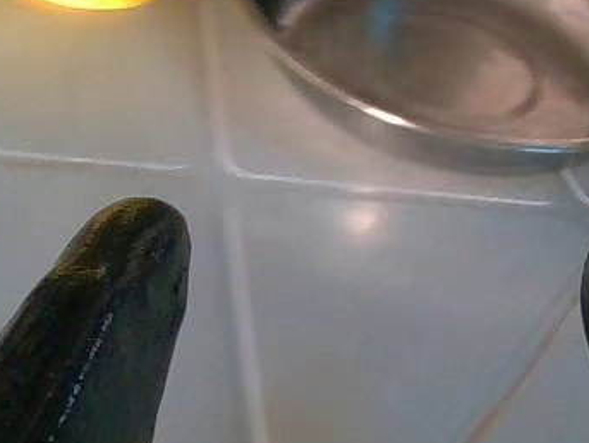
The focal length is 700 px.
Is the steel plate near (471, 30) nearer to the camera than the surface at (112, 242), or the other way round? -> the surface at (112, 242)
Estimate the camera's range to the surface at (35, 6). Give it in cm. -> 23.9 centimeters
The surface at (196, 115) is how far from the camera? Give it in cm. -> 20.9 centimeters
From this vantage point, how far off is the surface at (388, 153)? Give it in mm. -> 206 millimeters
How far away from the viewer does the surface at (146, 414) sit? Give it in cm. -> 8.5 centimeters
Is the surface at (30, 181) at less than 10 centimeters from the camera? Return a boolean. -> false
